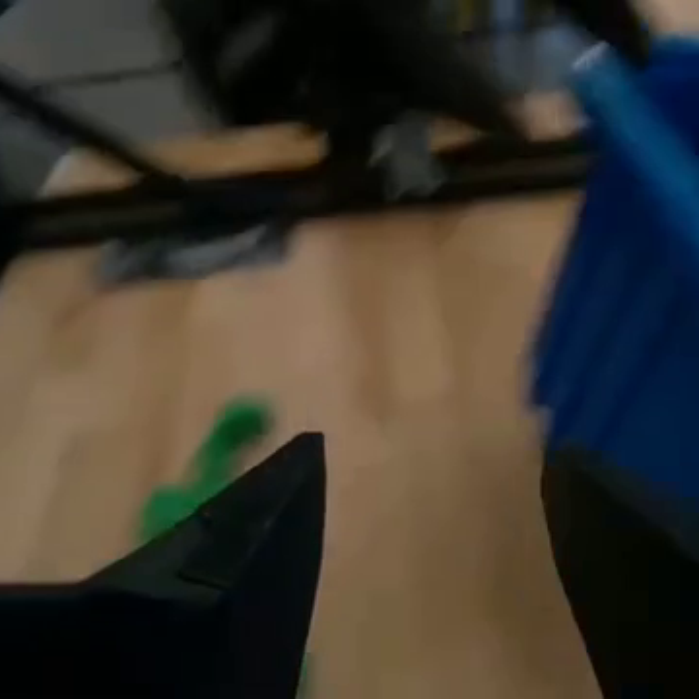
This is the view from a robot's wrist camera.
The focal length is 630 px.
What left-right shift would put the TCP in line with the green blocks at pixel (204,466), in mm? Format: JSON Count right as positive.
Answer: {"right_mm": -129}
How far forward of the tool tip is the green blocks at pixel (204,466), along the tool axis, in mm? Format: JSON
Answer: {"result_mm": 288}
